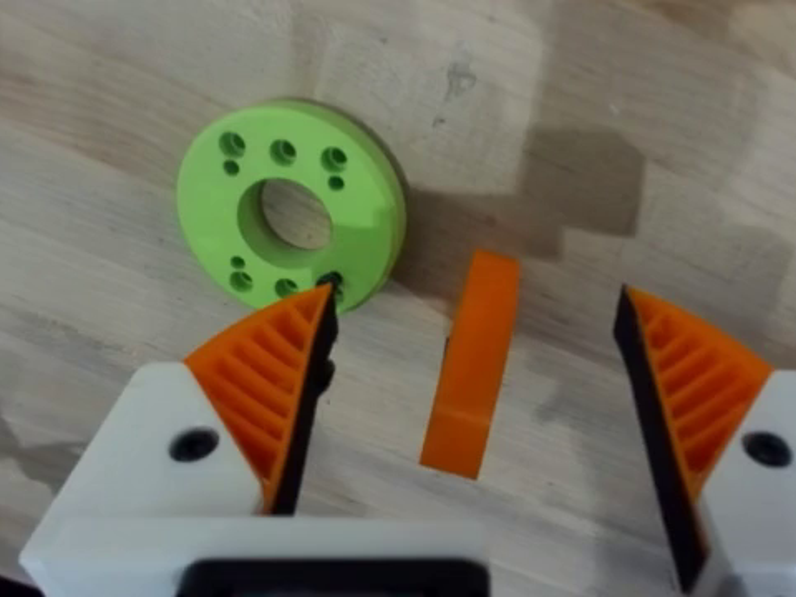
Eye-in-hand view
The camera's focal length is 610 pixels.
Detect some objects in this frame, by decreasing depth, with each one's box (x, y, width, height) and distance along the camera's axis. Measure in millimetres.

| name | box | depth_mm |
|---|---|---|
| green plastic ring | [177, 101, 229, 211] | 227 |
| orange rectangular block | [420, 250, 101, 229] | 199 |

